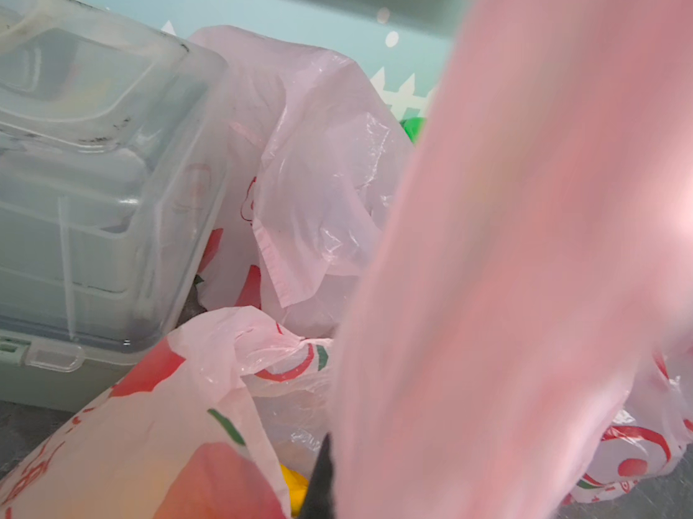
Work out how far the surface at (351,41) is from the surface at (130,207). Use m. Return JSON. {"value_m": 0.477}
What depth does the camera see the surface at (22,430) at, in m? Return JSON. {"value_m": 0.303}
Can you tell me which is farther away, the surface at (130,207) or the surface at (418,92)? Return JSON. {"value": "surface at (418,92)"}
